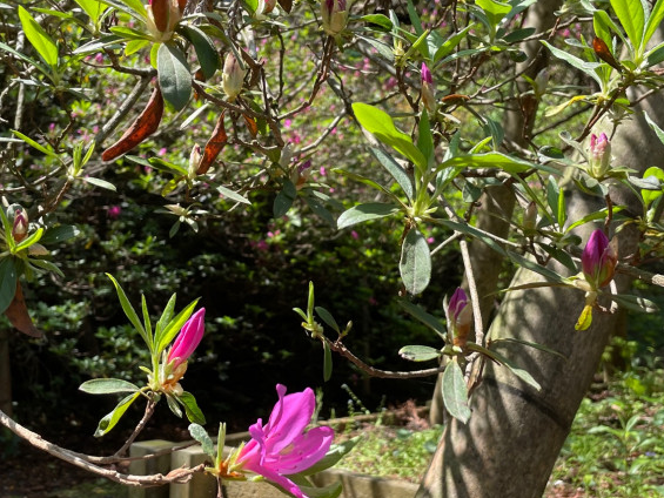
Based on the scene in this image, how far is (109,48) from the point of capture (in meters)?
1.50

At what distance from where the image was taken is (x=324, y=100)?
17.2 ft

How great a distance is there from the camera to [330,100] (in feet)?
17.2

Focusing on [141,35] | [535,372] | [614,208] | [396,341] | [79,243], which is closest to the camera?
[141,35]

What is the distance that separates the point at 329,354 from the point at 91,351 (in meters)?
4.38

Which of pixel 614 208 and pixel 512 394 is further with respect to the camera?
pixel 512 394

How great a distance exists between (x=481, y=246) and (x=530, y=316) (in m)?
2.11

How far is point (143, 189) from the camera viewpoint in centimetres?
532

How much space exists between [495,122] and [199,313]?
1.66ft

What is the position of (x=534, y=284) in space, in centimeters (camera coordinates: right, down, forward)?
(24, 4, 105)

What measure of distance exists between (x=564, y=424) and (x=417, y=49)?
2.11 ft

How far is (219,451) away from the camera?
884 mm

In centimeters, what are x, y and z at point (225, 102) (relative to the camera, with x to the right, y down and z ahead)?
(-14, -19, 114)

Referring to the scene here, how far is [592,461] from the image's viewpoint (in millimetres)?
3012

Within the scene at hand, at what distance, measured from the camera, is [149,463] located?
3467mm

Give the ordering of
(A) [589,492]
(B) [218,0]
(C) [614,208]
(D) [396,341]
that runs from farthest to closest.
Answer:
(D) [396,341], (A) [589,492], (B) [218,0], (C) [614,208]

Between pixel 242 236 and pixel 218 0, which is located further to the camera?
pixel 242 236

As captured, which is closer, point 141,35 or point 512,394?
point 141,35

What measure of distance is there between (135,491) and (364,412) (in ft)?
5.42

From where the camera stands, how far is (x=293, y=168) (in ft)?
4.51

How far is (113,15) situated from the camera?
1.65 metres

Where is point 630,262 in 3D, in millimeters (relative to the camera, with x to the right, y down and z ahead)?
(401, 18, 1186)

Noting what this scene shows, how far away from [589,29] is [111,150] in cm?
382
